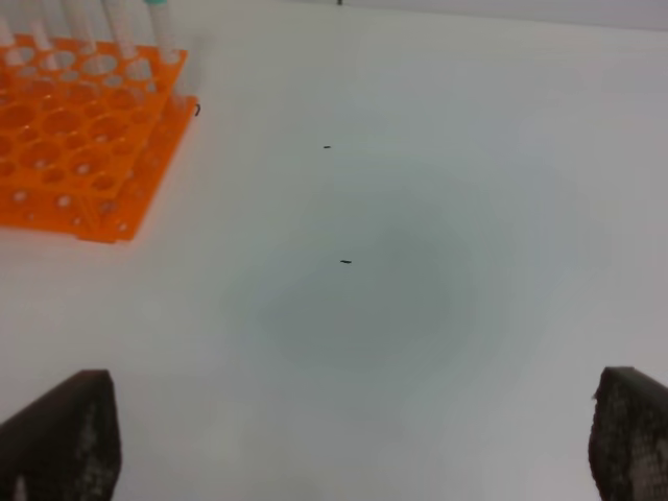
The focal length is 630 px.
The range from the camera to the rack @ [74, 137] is 49cm.
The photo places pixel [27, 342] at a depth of 44cm.
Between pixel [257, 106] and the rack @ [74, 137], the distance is 18cm.
